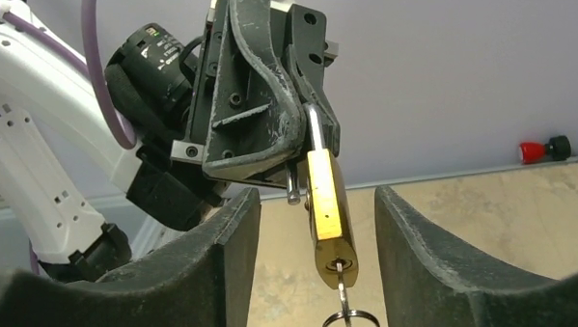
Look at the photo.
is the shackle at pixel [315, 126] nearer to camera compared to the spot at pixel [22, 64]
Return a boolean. true
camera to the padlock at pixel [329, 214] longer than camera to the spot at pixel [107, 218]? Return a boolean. false
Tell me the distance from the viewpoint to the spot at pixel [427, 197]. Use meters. 0.662 meters
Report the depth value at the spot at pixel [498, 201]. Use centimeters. 61.9 centimeters
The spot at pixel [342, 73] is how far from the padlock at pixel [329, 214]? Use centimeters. 58.4 centimeters
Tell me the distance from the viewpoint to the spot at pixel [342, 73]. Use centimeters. 67.2 centimeters
